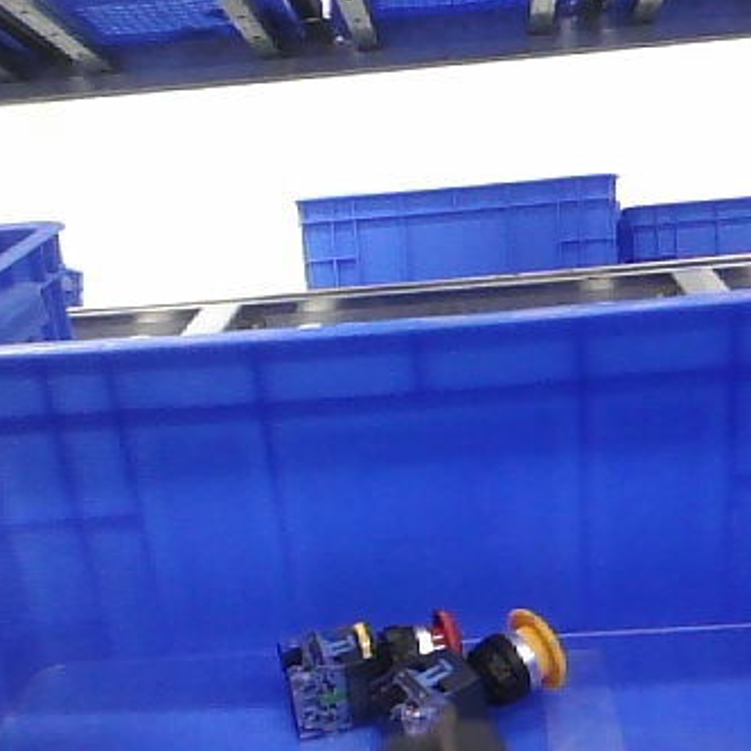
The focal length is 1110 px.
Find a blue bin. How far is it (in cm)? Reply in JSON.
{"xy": [553, 224], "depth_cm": 152.3}
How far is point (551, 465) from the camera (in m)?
0.50
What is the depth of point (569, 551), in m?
0.52
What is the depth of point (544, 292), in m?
1.16
